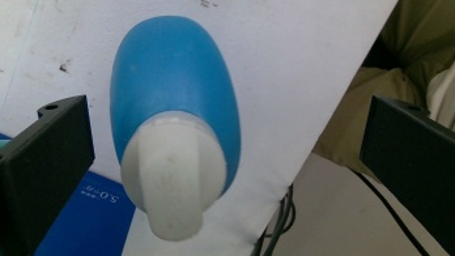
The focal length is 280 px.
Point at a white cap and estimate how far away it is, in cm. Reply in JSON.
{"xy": [173, 167], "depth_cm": 8.1}
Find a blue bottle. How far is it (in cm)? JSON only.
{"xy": [175, 120], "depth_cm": 8.8}
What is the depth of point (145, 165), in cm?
8.2
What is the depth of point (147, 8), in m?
0.255
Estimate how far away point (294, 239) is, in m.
1.098
